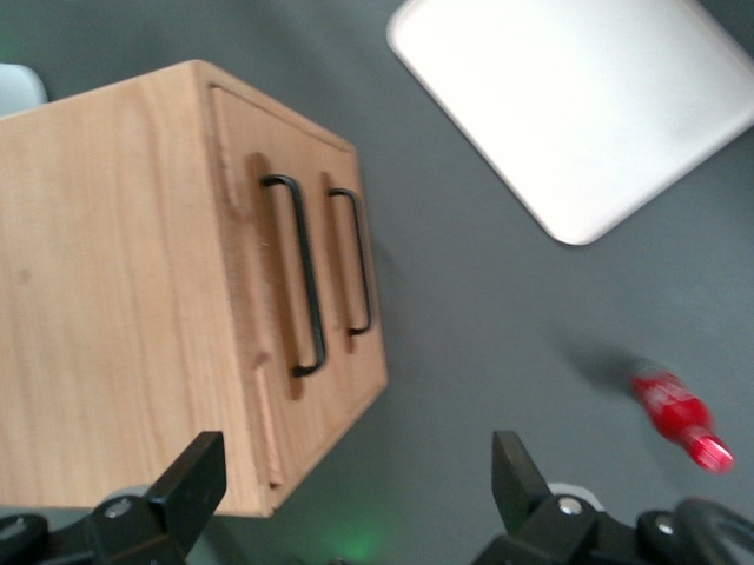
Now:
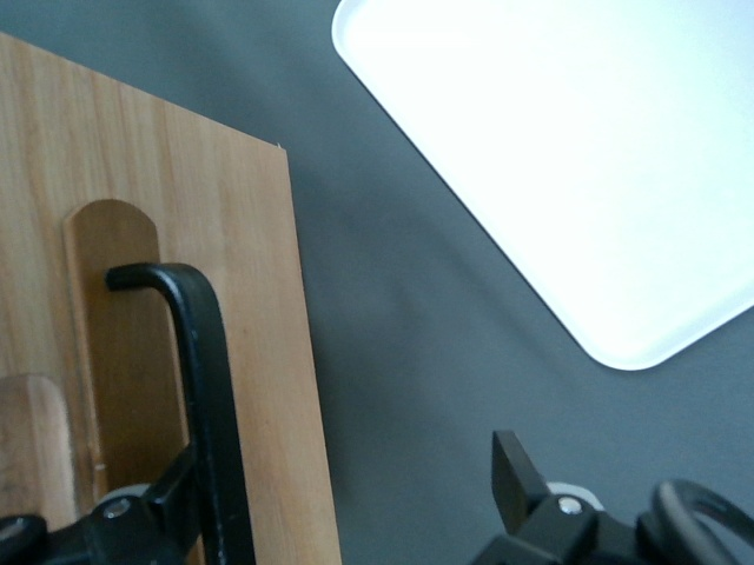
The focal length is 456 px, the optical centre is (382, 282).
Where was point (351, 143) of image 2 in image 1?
[398, 106]
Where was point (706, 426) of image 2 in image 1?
[615, 272]
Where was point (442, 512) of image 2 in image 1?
[461, 345]
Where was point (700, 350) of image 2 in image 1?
[612, 229]
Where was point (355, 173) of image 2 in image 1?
[401, 127]
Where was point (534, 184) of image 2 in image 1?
[519, 134]
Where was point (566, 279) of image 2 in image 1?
[538, 192]
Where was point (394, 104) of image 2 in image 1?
[429, 81]
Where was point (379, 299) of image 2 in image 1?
[418, 211]
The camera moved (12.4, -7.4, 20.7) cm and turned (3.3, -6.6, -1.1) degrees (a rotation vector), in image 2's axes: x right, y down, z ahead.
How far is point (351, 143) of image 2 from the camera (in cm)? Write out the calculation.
Match in image 1: (398, 106)
Lens distortion: small
With the camera's turn undone = (398, 106) rotated by (-3.3, 6.6, 1.1) degrees = (453, 135)
Parallax in x = 453 - 351 = 102 px
Pixels from centre = 453 - 382 = 71 px
Depth = (focal length * move right - pixels from centre * move ahead) / parallax = (456 * 12.4 - 71 * 20.7) / 102 = (5654.4 - 1469.7) / 102 = 4184.7 / 102 = 41.0 cm
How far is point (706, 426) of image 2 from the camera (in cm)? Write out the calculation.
Match in image 1: (615, 272)
Lens distortion: small
With the camera's turn undone = (615, 272) rotated by (-3.3, 6.6, 1.1) degrees = (686, 304)
Parallax in y = 304 - 426 = -122 px
Pixels from centre = 304 - 282 = 22 px
Depth = (focal length * move down - pixels from centre * move ahead) / parallax = (456 * (-7.4) - 22 * 20.7) / (-122) = (-3374.4 - 455.4) / (-122) = -3829.8 / (-122) = 31.4 cm
